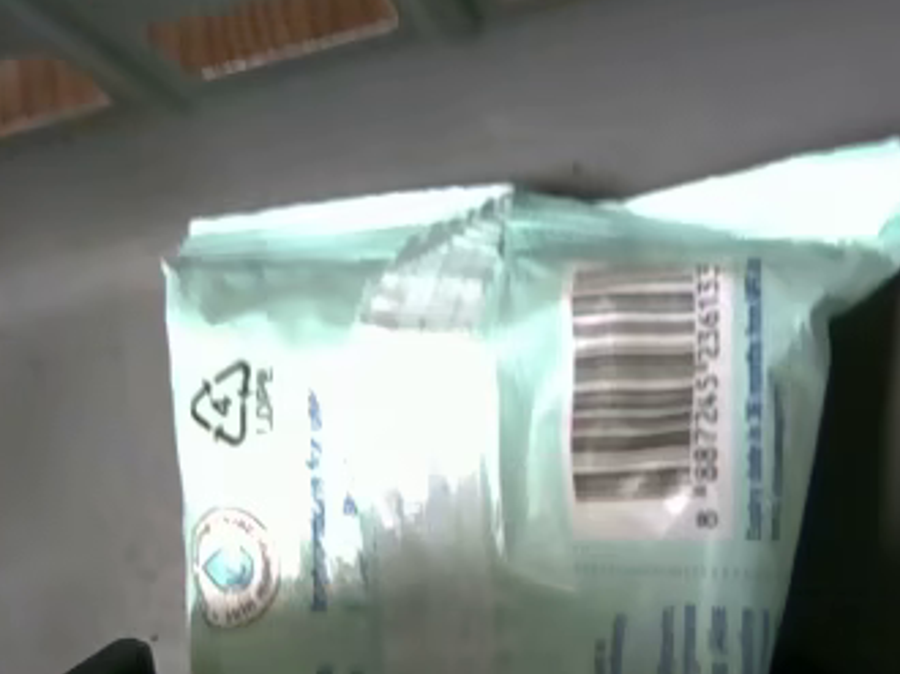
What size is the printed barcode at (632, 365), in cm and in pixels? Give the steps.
True size ≈ 2.0 cm
Edge pixels: (632, 271), (632, 497)
Size in the image = 497 − 271 = 226 px
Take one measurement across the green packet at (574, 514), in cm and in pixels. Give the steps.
True size ≈ 6.0 cm
Edge pixels: (189, 535), (801, 503)
Size in the image = √((801 − 189)² + (535 − 503)²) = 613 px
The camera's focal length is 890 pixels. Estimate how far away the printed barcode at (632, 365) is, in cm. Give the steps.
Depth = focal length × true size ÷ size in the image = 890 × 2.0 ÷ 226 = 7.9 cm
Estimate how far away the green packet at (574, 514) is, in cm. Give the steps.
Depth = focal length × true size ÷ size in the image = 890 × 6.0 ÷ 613 = 8.7 cm
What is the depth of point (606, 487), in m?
0.08
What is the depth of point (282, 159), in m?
0.11
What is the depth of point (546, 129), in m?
0.10
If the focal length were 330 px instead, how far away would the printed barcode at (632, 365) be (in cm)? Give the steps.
Depth = focal length × true size ÷ size in the image = 330 × 2.0 ÷ 226 = 2.9 cm
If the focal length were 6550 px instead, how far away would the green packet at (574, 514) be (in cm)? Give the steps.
Depth = focal length × true size ÷ size in the image = 6550 × 6.0 ÷ 613 = 64.1 cm
